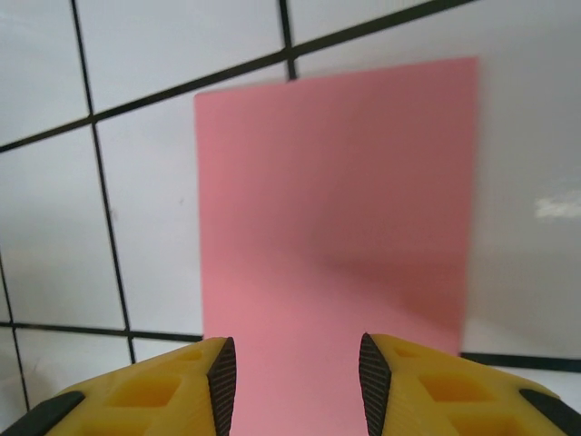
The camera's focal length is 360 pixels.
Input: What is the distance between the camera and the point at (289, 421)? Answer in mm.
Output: The camera is 134 mm from the point at (289, 421).
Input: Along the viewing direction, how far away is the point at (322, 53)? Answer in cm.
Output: It's about 11.2 cm away.
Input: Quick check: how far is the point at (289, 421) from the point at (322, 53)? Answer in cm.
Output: Approximately 13.1 cm.
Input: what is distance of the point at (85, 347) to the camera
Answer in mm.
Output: Around 183 mm.
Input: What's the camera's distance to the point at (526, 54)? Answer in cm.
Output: The point at (526, 54) sits about 9.0 cm away.
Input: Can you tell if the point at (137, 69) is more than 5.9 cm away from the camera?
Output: Yes
